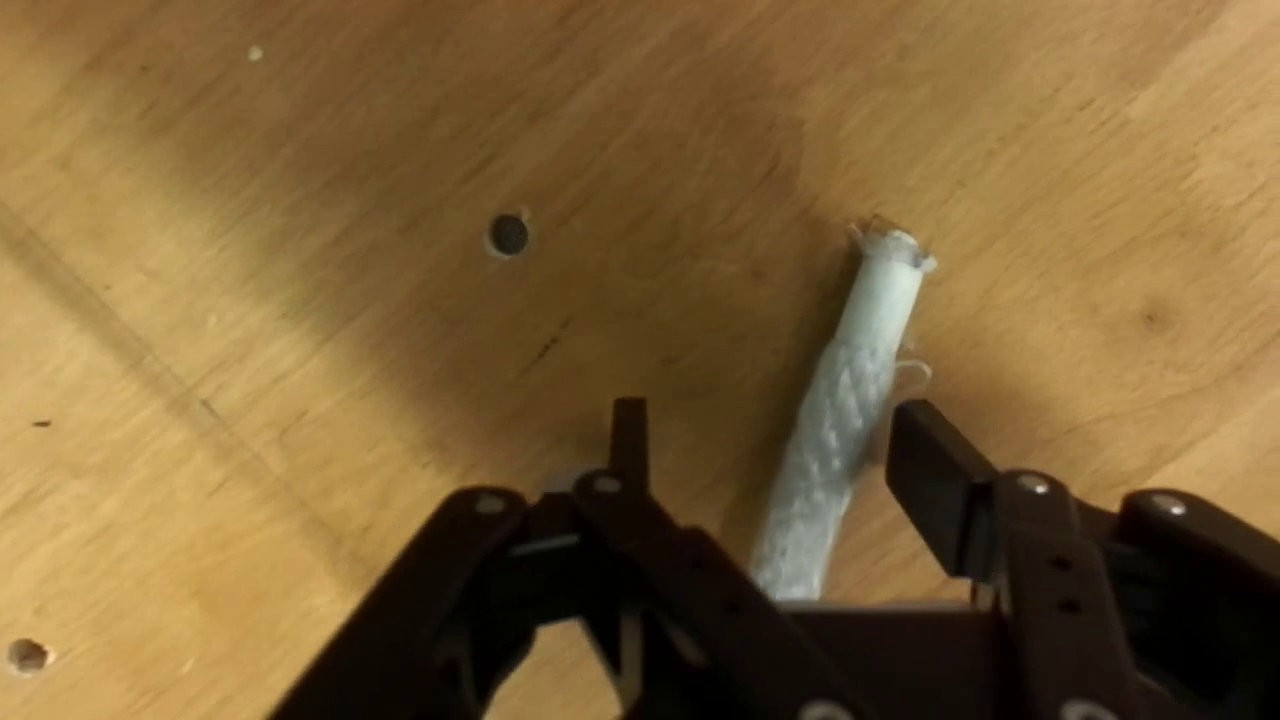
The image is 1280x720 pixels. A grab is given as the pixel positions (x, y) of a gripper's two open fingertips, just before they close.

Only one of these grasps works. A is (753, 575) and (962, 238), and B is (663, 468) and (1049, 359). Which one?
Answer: A

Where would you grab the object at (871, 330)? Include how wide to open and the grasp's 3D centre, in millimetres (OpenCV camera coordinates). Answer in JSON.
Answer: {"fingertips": [[757, 576], [918, 216]], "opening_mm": 90, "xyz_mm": [43, 9, 167]}

